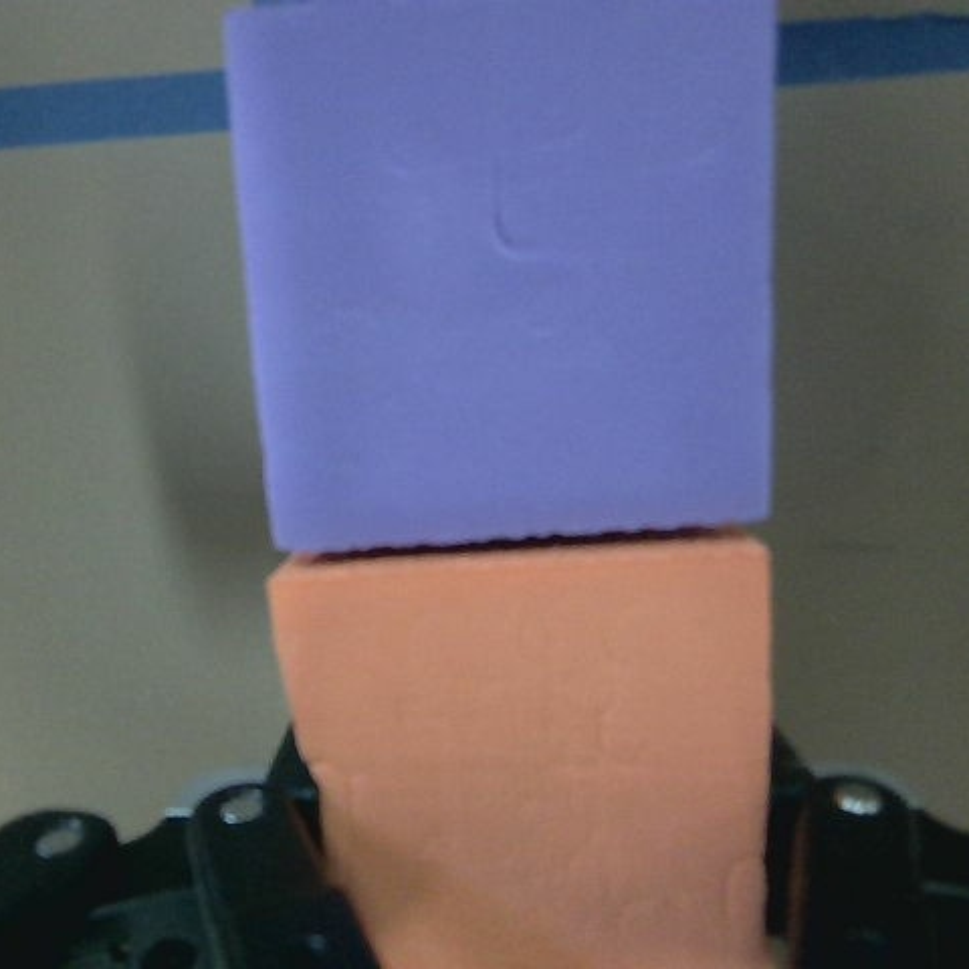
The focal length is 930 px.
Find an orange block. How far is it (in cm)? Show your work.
Position in the image: (525, 749)
Edges: (306, 759), (768, 751)
Size in pixels = sqrt((768 - 306)^2 + (759 - 751)^2) = 462 px
Physical size ≈ 5.6 cm
Distance from the camera = focal length * physical size / size in pixels = 930 * 5.6 / 462 = 11.3 cm
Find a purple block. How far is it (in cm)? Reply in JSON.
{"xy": [511, 265], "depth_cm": 10.1}
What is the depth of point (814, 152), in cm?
16.4
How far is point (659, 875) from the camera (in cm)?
11.4
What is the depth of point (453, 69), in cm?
9.7
